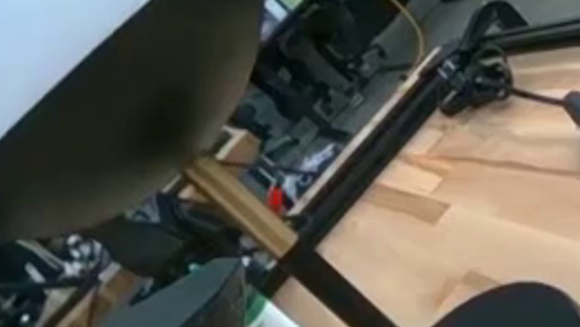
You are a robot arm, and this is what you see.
the depth at pixel (490, 252) (centimetres)? Digits only.
Answer: 48.5
How far is pixel (383, 74) from where the picture was taken (centimetres)? Digits only.
Answer: 468.8
In three-dimensional space, how far apart are pixel (418, 14) and pixel (487, 63) (centimetres)? Digits only.
Answer: 416.0
For this image, determine the depth of pixel (418, 14). In centimetres, please. Digits only.
Answer: 470.8
Say how far pixel (383, 74) is from pixel (392, 205). In centimetres, please. Digits only.
Answer: 406.7
